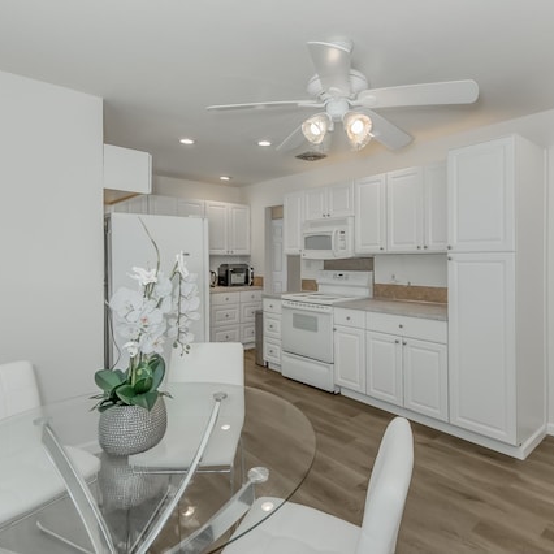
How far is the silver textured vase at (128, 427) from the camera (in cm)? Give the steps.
Edges: (97, 427), (167, 427)
Actual span ~ 24.9 cm
Span in the image = 167 - 97 = 70 px
Focal length ~ 380 px
Distance = focal length * actual span / span in the image = 380 * 24.9 / 70 = 135.2 cm
